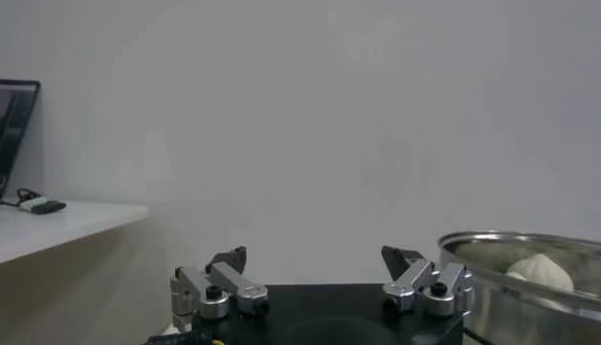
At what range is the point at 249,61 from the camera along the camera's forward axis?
642 millimetres

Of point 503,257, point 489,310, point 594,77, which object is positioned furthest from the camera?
point 594,77

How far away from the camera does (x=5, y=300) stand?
680 mm

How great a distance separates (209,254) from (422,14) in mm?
612

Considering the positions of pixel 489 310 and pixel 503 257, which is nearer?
pixel 489 310

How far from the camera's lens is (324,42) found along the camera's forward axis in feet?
2.09

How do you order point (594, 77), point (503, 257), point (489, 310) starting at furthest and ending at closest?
point (594, 77), point (503, 257), point (489, 310)

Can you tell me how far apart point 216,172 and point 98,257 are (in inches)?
11.79

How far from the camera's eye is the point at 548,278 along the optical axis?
44.0cm

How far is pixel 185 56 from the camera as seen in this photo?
64.5 cm

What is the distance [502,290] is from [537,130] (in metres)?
0.46

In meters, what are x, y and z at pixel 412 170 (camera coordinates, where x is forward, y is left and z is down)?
(0.647, -0.214, -0.004)

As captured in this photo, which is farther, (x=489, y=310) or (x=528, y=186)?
(x=528, y=186)

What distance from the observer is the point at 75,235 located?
447mm

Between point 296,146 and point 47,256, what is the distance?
1.801 feet

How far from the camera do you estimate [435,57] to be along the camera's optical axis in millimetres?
632

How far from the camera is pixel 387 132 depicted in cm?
64.3

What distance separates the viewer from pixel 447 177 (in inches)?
25.43

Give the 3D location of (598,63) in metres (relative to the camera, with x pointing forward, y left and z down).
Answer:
(0.625, -0.552, -0.202)

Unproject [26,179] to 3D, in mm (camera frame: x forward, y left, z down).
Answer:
(668, 550, 14)

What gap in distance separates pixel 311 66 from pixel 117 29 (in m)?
0.38

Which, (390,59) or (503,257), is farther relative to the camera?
(390,59)

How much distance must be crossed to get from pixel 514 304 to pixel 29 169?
0.83m
